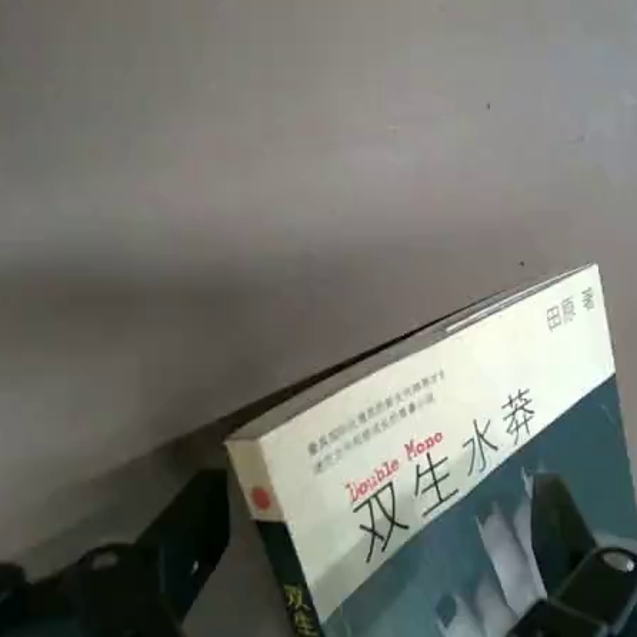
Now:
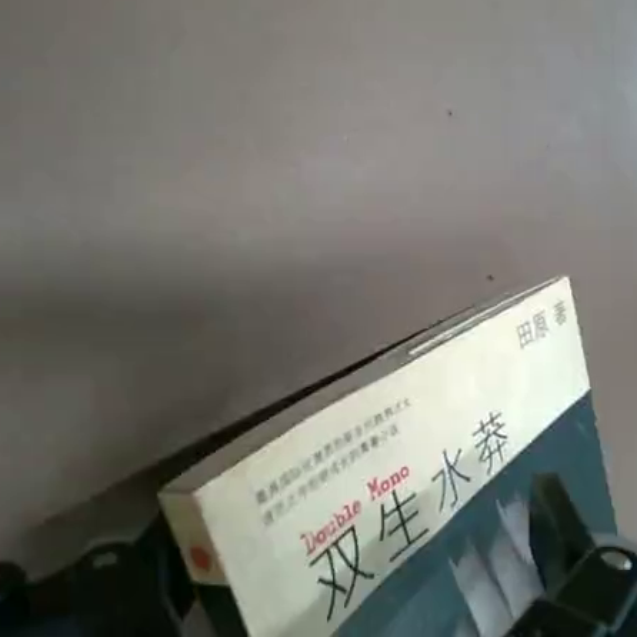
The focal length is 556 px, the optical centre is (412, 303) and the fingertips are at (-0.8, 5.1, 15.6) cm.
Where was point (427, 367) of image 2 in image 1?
[461, 344]
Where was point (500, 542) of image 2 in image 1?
[524, 507]
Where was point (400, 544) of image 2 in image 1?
[432, 502]
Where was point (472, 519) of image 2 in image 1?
[498, 484]
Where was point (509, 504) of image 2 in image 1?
[533, 473]
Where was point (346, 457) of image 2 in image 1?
[386, 420]
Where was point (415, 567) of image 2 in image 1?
[445, 523]
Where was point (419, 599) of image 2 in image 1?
[448, 551]
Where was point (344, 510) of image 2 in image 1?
[384, 467]
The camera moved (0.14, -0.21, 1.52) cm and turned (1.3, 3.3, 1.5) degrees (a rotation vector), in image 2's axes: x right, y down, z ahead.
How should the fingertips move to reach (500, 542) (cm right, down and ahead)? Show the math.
Match in image 1: (524, 507)
Lens distortion: small
With the camera's turn undone = (524, 507) rotated by (-1.3, -3.3, -1.5) degrees = (497, 517)
Disparity in y = 517 − 542 = -25 px
Pixels from centre = 517 − 303 = 214 px
Depth = (focal length × move down − pixels from centre × move ahead) / disparity = (556 × (-0.21) − 214 × 1.52) / (-25) = (-116.76 − 325.28) / (-25) = -442.04 / (-25) = 17.7 cm
Right of the camera = (x − centre x) × depth / focal length = (500 − 412) × 17.7 / 556 = 2.8 cm
Down from the camera = (y − centre y) × depth / focal length = (542 − 303) × 17.7 / 556 = 7.6 cm
From the fingertips = (right, down, depth) − fingertips = (2.8, 7.6, 17.7) − (-0.8, 5.1, 15.6) = (3.6, 2.5, 2.1) cm
Between the fingers? no
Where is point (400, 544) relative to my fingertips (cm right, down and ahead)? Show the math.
Match in image 1: (432, 502)
Lens distortion: small
With the camera's turn undone = (432, 502) rotated by (-1.3, -3.3, -1.5) degrees = (405, 516)
Disparity in y = 516 − 544 = -28 px
Pixels from centre = 516 − 303 = 213 px
Depth = (focal length × move down − pixels from centre × move ahead) / disparity = (556 × (-0.21) − 213 × 1.52) / (-28) = (-116.76 − 323.76) / (-28) = -440.52 / (-28) = 15.7 cm
Right of the camera = (x − centre x) × depth / focal length = (400 − 412) × 15.7 / 556 = -0.3 cm
Down from the camera = (y − centre y) × depth / focal length = (544 − 303) × 15.7 / 556 = 6.8 cm
From the fingertips = (right, down, depth) − fingertips = (-0.3, 6.8, 15.7) − (-0.8, 5.1, 15.6) = (0.5, 1.7, 0.1) cm
Between the fingers? no
